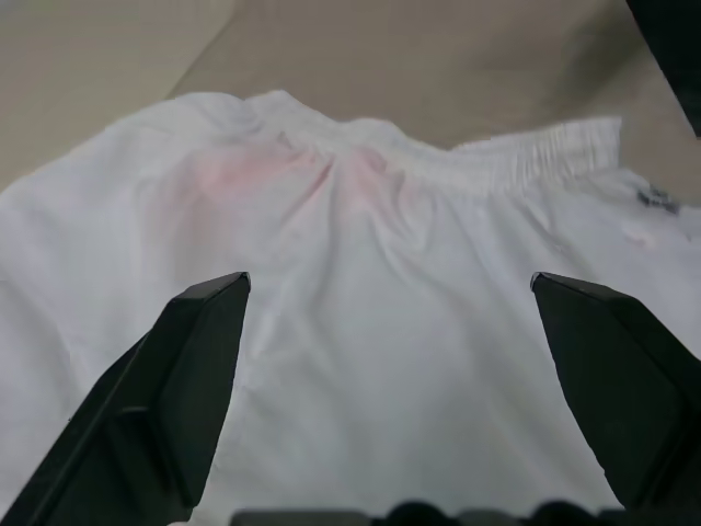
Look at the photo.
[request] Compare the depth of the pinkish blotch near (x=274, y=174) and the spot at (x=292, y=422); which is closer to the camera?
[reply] The spot at (x=292, y=422).
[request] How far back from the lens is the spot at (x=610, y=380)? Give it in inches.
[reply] 3.0 inches.
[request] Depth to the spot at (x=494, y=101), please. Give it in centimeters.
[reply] 30.5 centimeters.
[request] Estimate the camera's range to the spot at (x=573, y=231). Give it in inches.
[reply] 8.0 inches.
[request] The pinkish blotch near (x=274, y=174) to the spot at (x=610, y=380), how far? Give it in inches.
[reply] 8.7 inches.
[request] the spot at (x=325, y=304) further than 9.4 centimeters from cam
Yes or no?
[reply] Yes.
